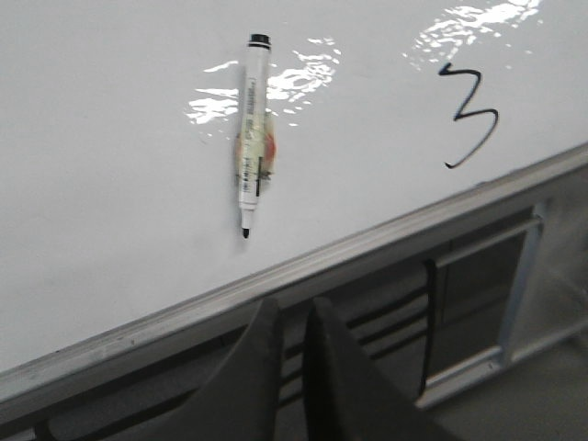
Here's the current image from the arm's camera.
1. For a two-finger grasp, how wide is the marker at pixel (x=258, y=48)?
16 millimetres.
2. What's the biggest dimension of the marker at pixel (x=258, y=48)?
A) 33 millimetres
B) 67 millimetres
C) 137 millimetres
C)
3. Could you tell me how far apart the marker at pixel (x=258, y=48) and the large glossy white whiteboard at pixel (x=119, y=117) really are?
A) 103 millimetres
B) 184 millimetres
C) 57 millimetres
A)
